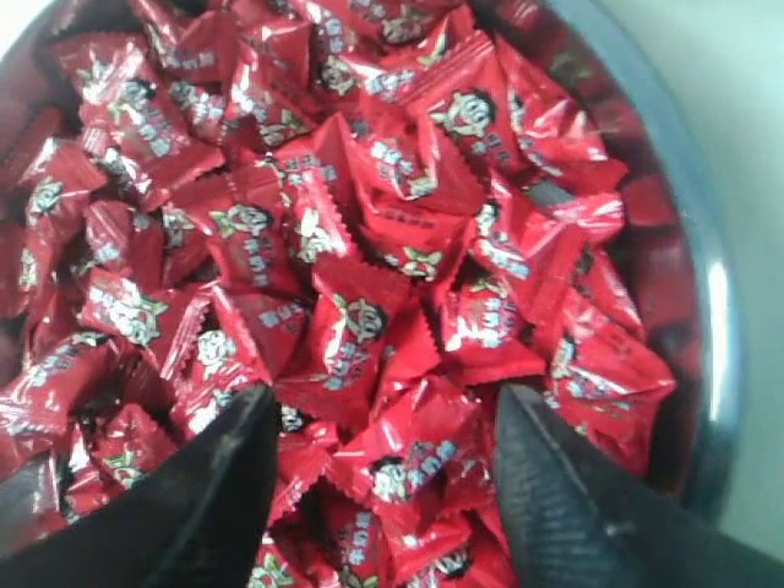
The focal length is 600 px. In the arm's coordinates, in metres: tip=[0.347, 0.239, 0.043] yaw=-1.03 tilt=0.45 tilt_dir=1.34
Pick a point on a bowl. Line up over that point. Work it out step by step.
Bowl: pixel (670, 256)
Going straight down, the gripper lands at: (431, 387)
Offset right in the image ~ 0.054 m
Offset up in the image ~ 0.035 m
Image right, in the arm's axes = (cos(yaw), sin(yaw)) = (cos(-1.03), sin(-1.03)) = (0.515, -0.857)
Image up, in the arm's axes = (-sin(yaw), cos(yaw)) = (0.857, 0.515)
Move = offset right * image right + offset up * image up = 0.054 * (0.515, -0.857) + 0.035 * (0.857, 0.515) = (0.058, -0.028) m
Goal = tip + move = (0.347, 0.239) + (0.058, -0.028) = (0.405, 0.211) m
Distance to move = sqrt(0.058**2 + (-0.028)**2) = 0.064 m
Lined up before moving (within 0.02 m)? 0.064 >= 0.02, so no
